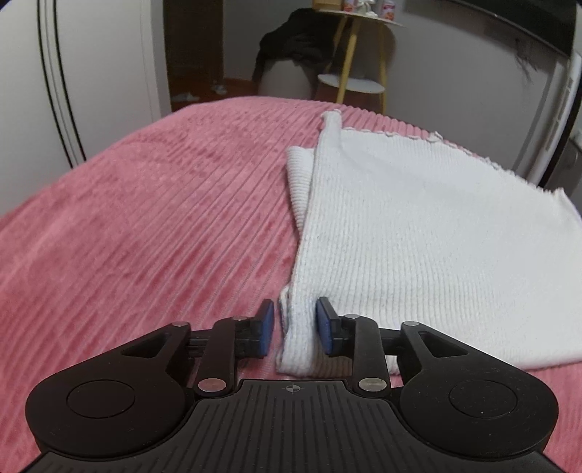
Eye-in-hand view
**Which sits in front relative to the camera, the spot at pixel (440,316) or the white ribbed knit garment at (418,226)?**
The spot at pixel (440,316).

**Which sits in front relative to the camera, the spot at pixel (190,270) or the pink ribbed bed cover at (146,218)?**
The spot at pixel (190,270).

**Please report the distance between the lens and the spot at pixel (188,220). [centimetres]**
It's 21.1cm away.

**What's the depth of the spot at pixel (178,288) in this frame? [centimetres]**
The spot at pixel (178,288) sits about 17.0cm away.

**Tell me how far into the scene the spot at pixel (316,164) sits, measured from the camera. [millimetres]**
That's 227mm.

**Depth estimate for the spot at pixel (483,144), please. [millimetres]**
The depth is 1310mm.

